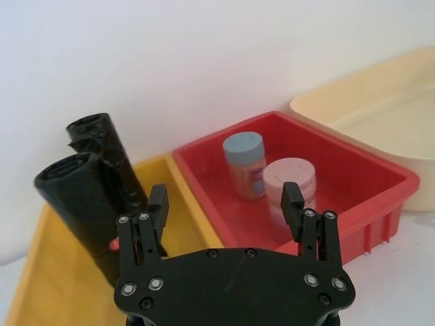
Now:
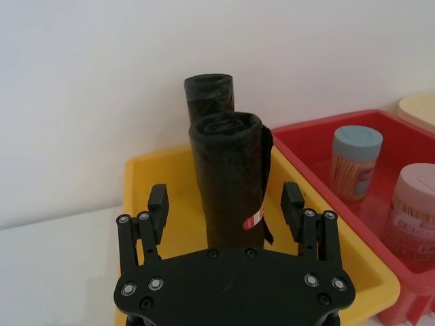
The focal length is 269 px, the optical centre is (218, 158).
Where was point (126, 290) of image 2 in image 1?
on the gripper
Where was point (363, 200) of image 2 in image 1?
[266, 197]
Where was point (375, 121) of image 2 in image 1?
[275, 123]
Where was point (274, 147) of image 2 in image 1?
[175, 166]
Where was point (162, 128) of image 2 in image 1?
hidden
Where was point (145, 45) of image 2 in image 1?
[34, 98]
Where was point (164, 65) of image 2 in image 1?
[59, 112]
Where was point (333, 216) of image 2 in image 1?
on the gripper
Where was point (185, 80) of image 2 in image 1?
[68, 126]
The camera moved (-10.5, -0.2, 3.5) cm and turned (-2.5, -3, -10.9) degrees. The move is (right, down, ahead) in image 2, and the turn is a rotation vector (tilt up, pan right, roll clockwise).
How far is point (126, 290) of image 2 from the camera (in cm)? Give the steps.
Same point in image 1: it moves with the camera, so can't triangulate
Estimated depth ≈ 10.2 cm
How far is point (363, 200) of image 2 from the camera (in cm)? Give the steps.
Same point in image 1: (266, 197)
Lens distortion: small
With the camera's turn undone = (266, 197) rotated by (2.5, 3, 10.9) degrees = (273, 195)
Shift in x = 273 - 363 = -90 px
Pixels from centre = 273 - 218 = 55 px
Depth = (focal length × move right - pixels from centre × move ahead) / shift = (269 × (-10.5) - 55 × 3.5) / (-90) = (-2824.5 - 192.5) / (-90) = -3017 / (-90) = 33.5 cm
